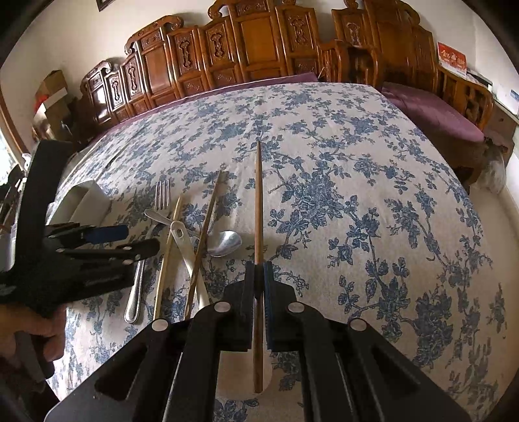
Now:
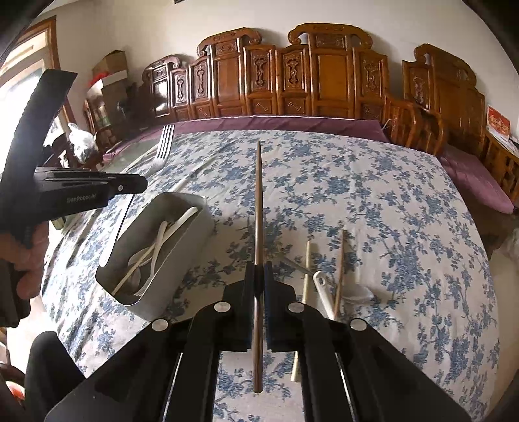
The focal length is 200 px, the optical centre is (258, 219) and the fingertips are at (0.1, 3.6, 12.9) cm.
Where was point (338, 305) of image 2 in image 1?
[200, 259]
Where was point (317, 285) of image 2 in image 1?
[175, 238]
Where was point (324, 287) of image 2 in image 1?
[183, 240]
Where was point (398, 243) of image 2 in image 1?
[300, 170]
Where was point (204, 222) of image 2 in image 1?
[95, 202]
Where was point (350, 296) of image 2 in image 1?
[214, 247]
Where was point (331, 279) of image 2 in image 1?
[198, 230]
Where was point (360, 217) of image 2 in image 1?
[249, 154]
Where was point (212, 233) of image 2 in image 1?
[107, 212]
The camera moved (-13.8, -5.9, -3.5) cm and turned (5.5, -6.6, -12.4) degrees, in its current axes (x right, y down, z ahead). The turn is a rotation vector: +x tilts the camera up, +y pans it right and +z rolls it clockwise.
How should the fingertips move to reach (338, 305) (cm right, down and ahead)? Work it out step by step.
Same point in image 1: (200, 259)
Lens distortion: too large to triangulate
Depth ≈ 21.2 cm
Right of the camera ≈ 9.7 cm
Down from the camera ≈ 10.4 cm
Offset = (right, down, depth) − fingertips = (9.7, 10.4, 21.2) − (0.1, 3.6, 12.9) = (9.6, 6.8, 8.3) cm
Between the fingers? no
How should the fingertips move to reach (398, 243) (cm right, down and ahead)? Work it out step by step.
Same point in image 1: (300, 170)
Lens distortion: too large to triangulate
Depth ≈ 26.1 cm
Right of the camera ≈ 22.4 cm
Down from the camera ≈ 3.8 cm
Offset = (right, down, depth) − fingertips = (22.4, 3.8, 26.1) − (0.1, 3.6, 12.9) = (22.3, 0.2, 13.2) cm
Between the fingers? no
